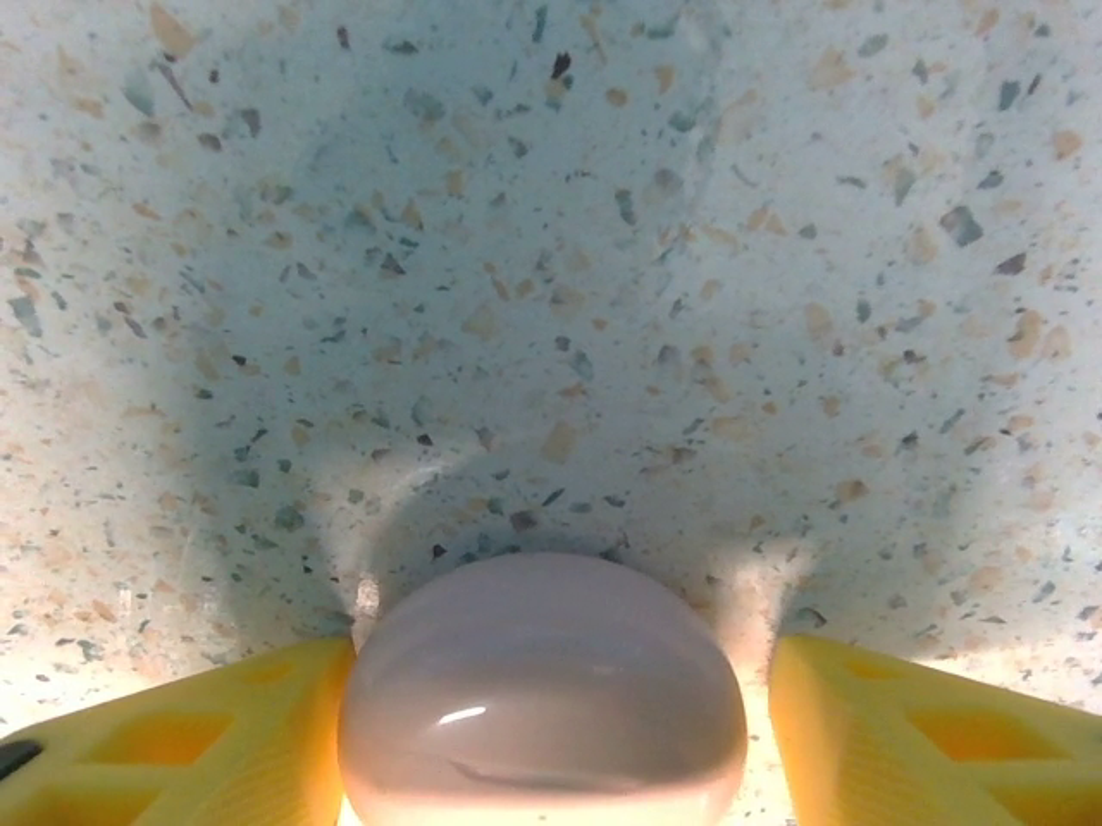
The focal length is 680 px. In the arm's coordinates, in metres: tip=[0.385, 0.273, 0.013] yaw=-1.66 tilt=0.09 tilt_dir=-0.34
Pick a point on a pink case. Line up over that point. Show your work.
Pink case: at (543, 690)
Going straight down, the gripper lands at: (563, 670)
Error right in the image: about -0.002 m
Error up in the image: about 0.012 m, ignoring height (the point only appears below the landing spot because of the viewpoint)
Image right, in the arm's axes = (cos(yaw), sin(yaw)) = (cos(-1.66), sin(-1.66)) = (-0.089, -0.996)
Image up, in the arm's axes = (-sin(yaw), cos(yaw)) = (0.996, -0.089)
Move = error right * image right + error up * image up = -0.002 * (-0.089, -0.996) + 0.012 * (0.996, -0.089) = (0.012, 0.001) m
Goal = tip + move = (0.385, 0.273) + (0.012, 0.001) = (0.397, 0.274) m
Distance to move = sqrt(0.012^2 + 0.001^2) = 0.012 m
Lined up before moving (within 0.02 m)? 0.012 < 0.02, so yes
